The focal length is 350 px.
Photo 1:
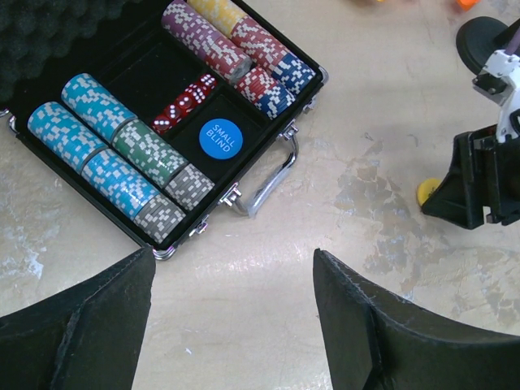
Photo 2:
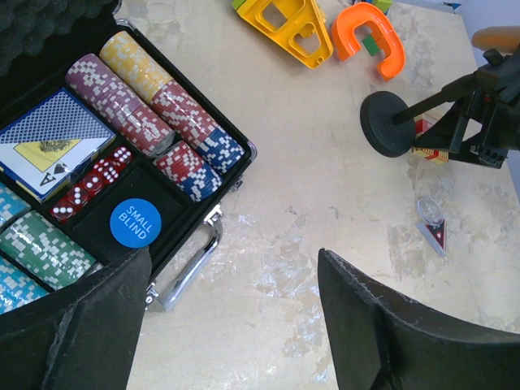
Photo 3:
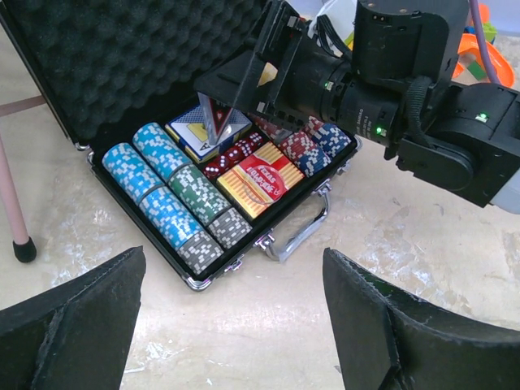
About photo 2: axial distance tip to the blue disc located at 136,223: 0.134m
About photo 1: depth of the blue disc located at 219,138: 0.399m
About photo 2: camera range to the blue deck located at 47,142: 0.310m
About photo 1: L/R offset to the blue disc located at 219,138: Left: 0.029m
